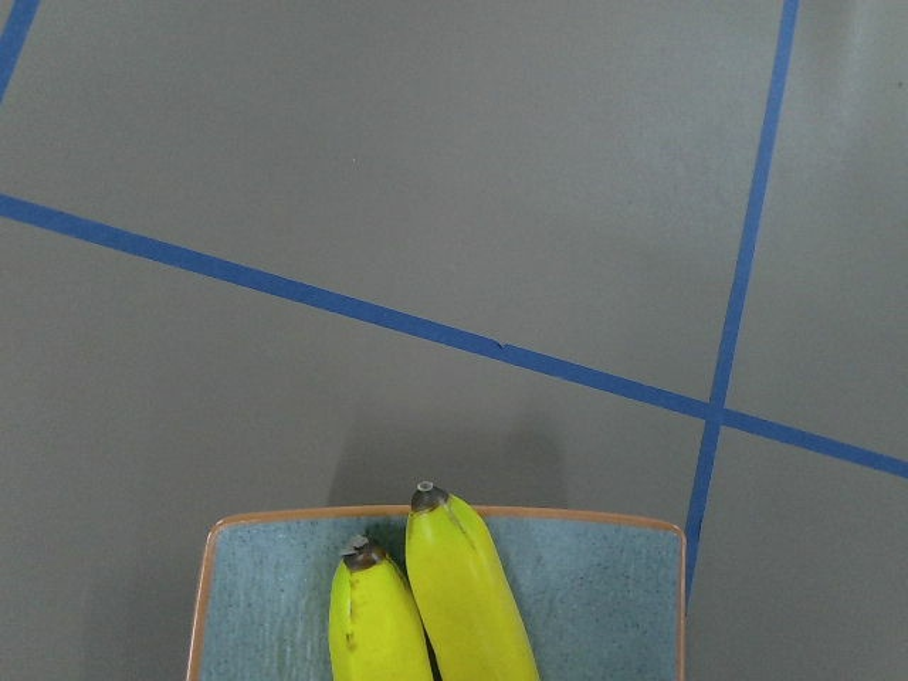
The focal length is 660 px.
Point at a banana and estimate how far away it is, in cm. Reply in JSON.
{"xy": [458, 582], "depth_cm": 25.9}
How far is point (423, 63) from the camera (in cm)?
36.1
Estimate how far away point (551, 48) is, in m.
0.380
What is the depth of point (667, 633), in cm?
30.2
